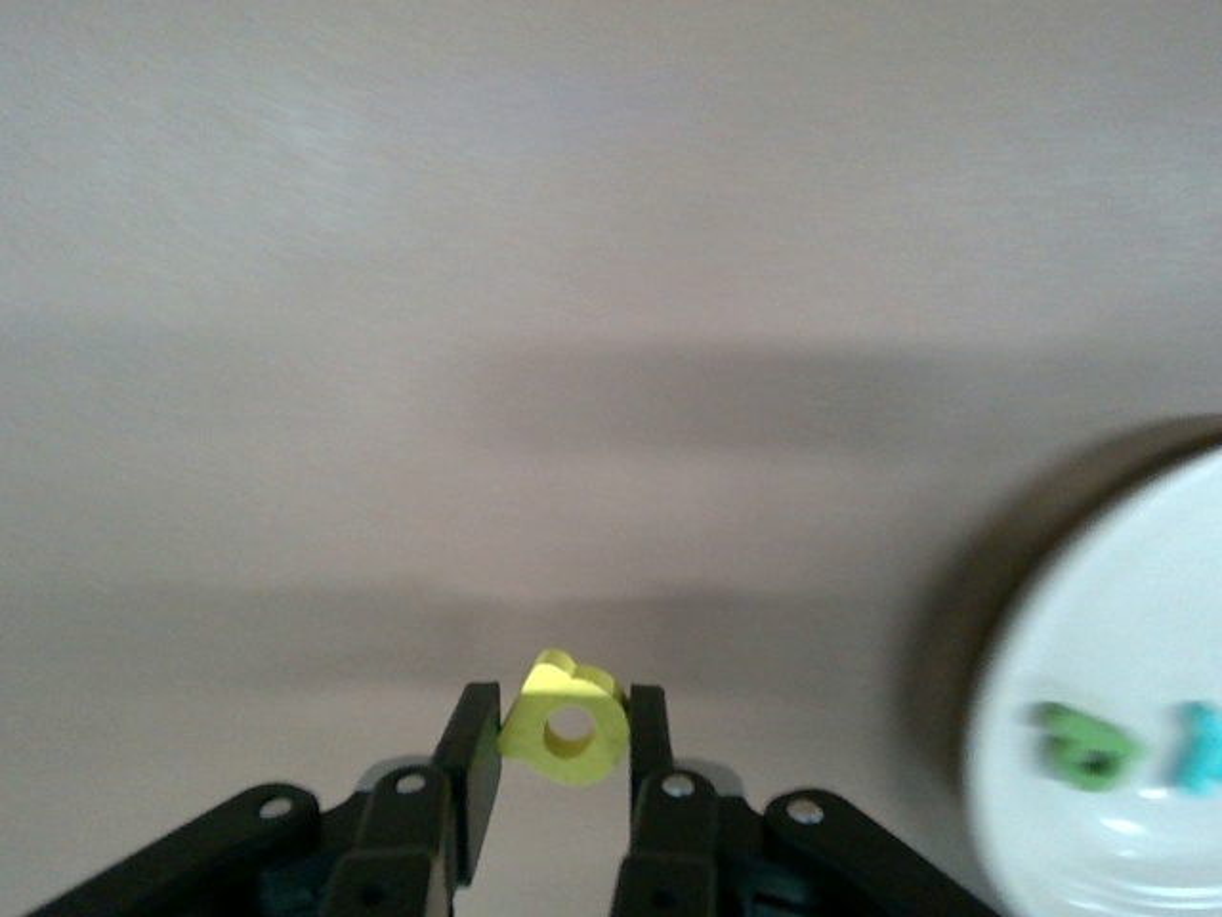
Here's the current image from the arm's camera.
Operator: If the photo were cut vertically halfway between the dark green letter @ (1085,749) and the yellow rounded letter @ (568,721), would the yellow rounded letter @ (568,721) be on the left or right piece?
Robot: left
Operator: Which appears later when sweeping across the photo from right to left, the yellow rounded letter @ (568,721) or the dark green letter @ (1085,749)?
Robot: the yellow rounded letter
Operator: If a cord tied at the lens exactly reached the yellow rounded letter @ (568,721), would it be too short for the dark green letter @ (1085,749)?
Robot: yes
Operator: Moving the yellow rounded letter @ (568,721) and the dark green letter @ (1085,749) only sideways so that one eclipses the other as seen from the camera, which gets eclipsed, the yellow rounded letter @ (568,721) or the dark green letter @ (1085,749)?
Robot: the dark green letter
